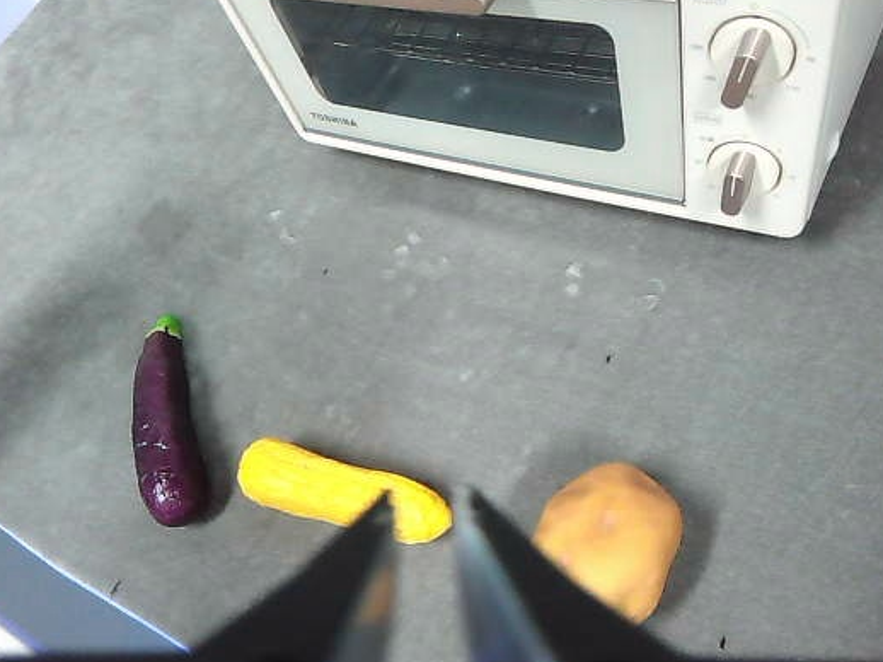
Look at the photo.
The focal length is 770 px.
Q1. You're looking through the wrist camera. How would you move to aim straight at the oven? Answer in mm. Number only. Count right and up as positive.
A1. (83, 66)

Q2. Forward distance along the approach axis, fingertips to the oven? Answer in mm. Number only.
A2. 313

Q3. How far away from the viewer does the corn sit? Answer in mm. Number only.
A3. 431

